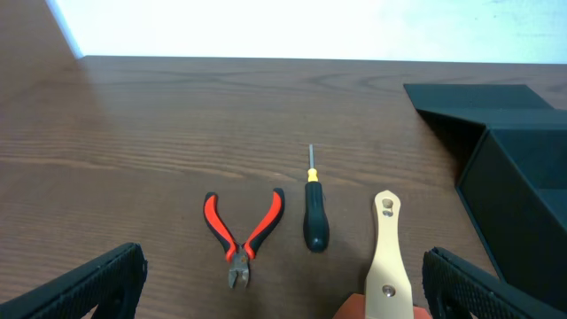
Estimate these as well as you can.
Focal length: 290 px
Prompt: What's the depth of the spot at (242, 142) in this frame, in millimetres? Tell me briefly.
Response: About 395 millimetres from the camera.

Prompt: From where the camera is, is the spot at (44, 44) the more distant one compared to the spot at (205, 209)?
Response: yes

Prompt: Which would the camera see as farther away: the spot at (279, 252) or the spot at (206, 125)? Tell me briefly.
Response: The spot at (206, 125) sits farther back.

Prompt: how far away is the spot at (102, 71) from the camera in this shot
(in millimetres) Tell me briefly.
Response: Around 600 millimetres.

Prompt: Give the depth of the spot at (49, 81) relative to the camera. (in millimetres) Tell me briefly.
Response: About 572 millimetres.

Prompt: What's the as-the-crow-flies distance from the spot at (279, 252) to the spot at (49, 81), in millimetres? Tell me briefly.
Response: 611 millimetres or so.

